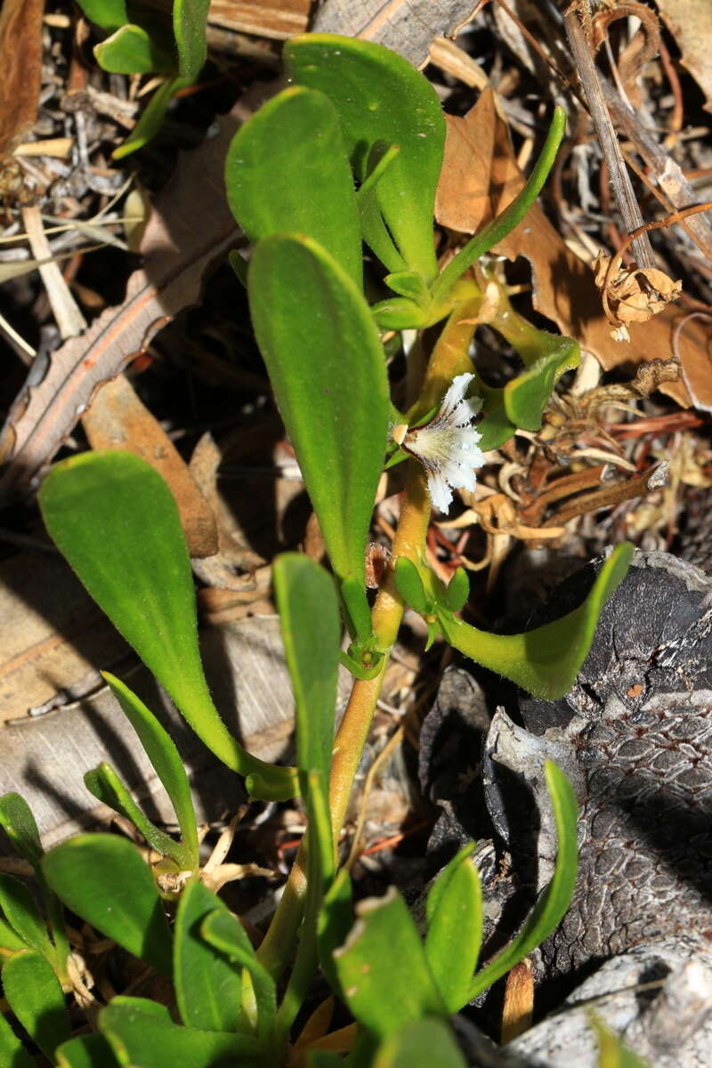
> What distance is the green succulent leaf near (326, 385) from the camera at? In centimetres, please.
Looks like 20.9 cm.
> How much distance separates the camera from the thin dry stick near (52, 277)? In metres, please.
Estimated at 0.287 m.
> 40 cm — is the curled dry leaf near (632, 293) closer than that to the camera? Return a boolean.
True
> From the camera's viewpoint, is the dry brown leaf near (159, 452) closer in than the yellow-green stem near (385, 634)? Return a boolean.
False
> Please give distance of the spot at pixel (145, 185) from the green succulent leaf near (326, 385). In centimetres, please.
10.0 cm
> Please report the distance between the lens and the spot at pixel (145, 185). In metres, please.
Depth: 0.292 m.
